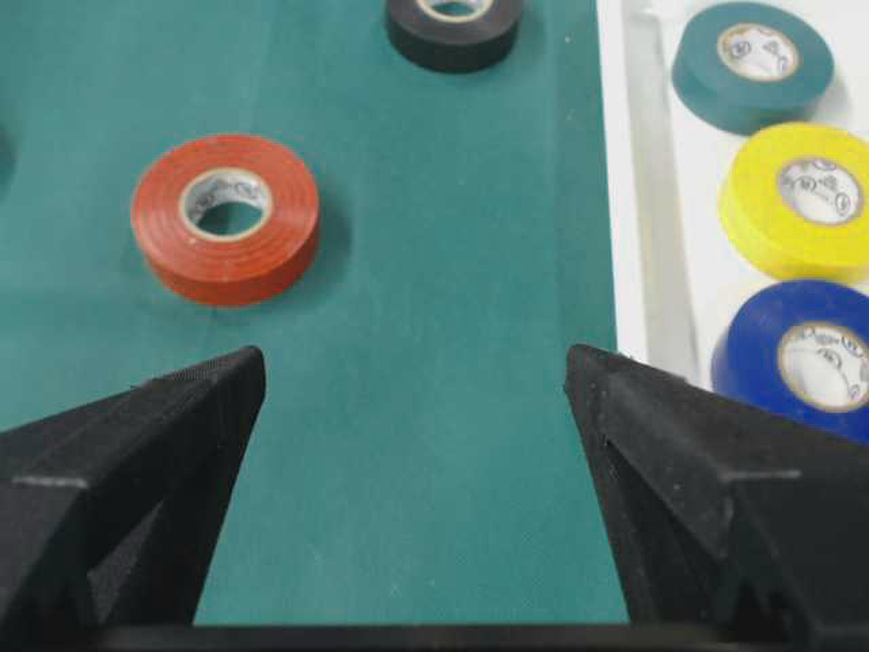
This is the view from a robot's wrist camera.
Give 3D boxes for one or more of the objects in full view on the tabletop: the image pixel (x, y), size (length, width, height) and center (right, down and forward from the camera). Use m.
- red tape roll: [258, 264]; [0.072, 0.070, 0.018]; [-0.082, -0.042, 0.353] m

